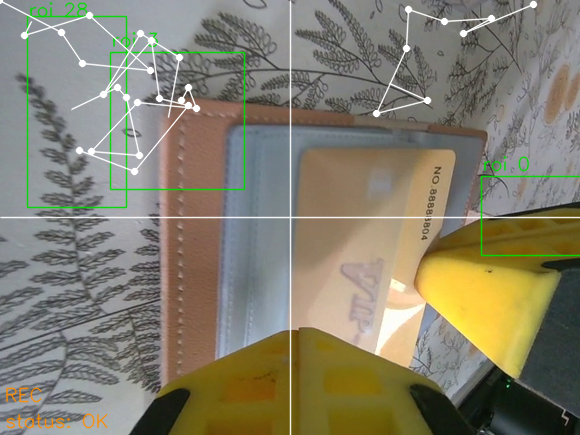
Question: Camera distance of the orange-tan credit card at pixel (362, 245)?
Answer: 116mm

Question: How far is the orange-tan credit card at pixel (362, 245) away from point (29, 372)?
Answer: 91mm

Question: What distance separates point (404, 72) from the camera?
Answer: 121mm

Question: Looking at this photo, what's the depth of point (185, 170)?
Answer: 77mm

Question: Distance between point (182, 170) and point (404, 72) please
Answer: 86mm

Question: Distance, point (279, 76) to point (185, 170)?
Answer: 34mm

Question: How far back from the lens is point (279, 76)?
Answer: 88mm

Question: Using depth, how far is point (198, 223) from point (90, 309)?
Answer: 29mm

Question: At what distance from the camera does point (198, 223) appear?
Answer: 82mm

